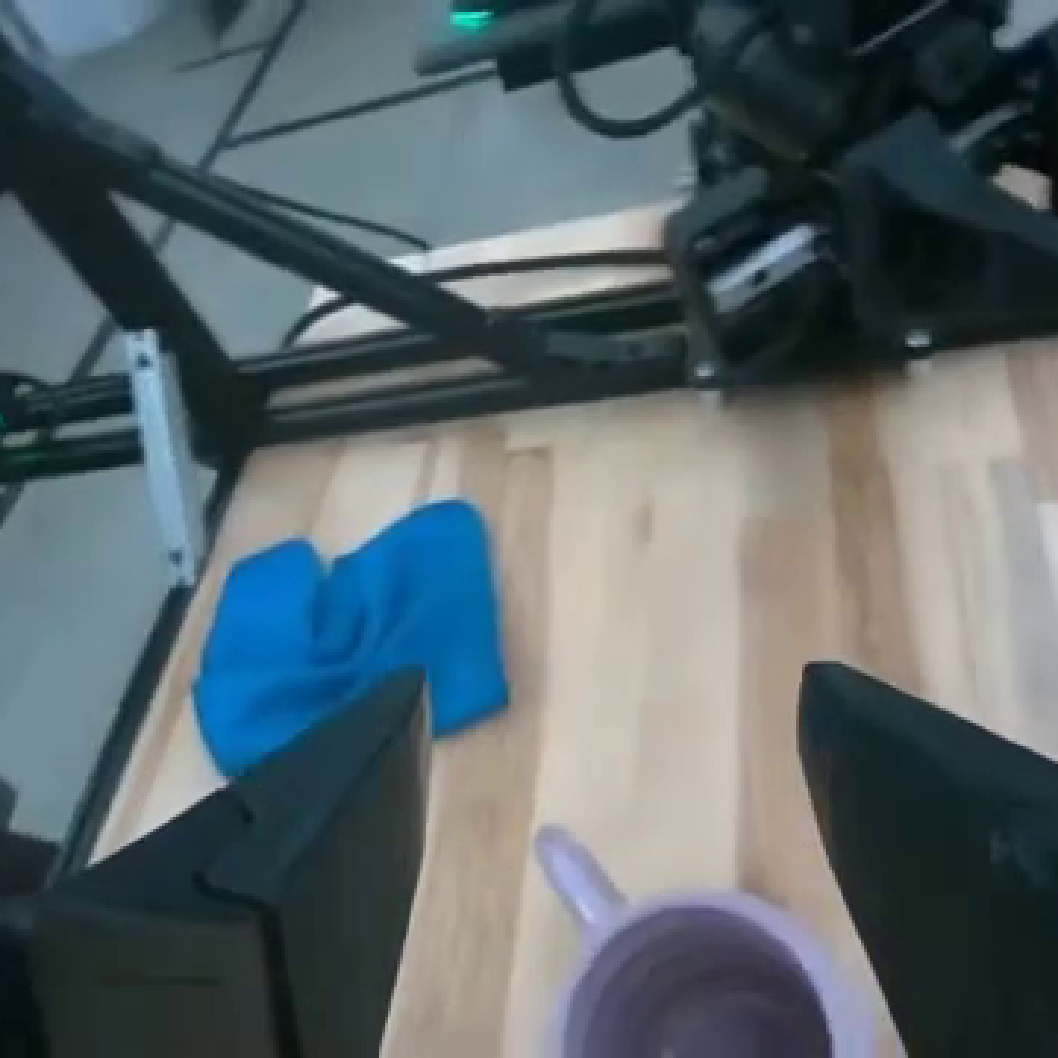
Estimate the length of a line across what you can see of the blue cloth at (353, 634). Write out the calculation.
Real span ≈ 15.2 cm
Endpoints: (205, 663), (493, 608)
Span in pixels = sqrt((493 - 205)^2 + (663 - 608)^2) = 293 px
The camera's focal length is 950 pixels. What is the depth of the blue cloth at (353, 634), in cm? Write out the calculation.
Depth = focal length * real span / span in pixels = 950 * 15.2 / 293 = 49.3 cm
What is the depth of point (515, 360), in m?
0.554
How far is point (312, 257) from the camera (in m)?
0.517
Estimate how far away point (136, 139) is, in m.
0.480
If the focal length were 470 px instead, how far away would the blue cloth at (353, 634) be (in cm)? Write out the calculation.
Depth = focal length * real span / span in pixels = 470 * 15.2 / 293 = 24.4 cm
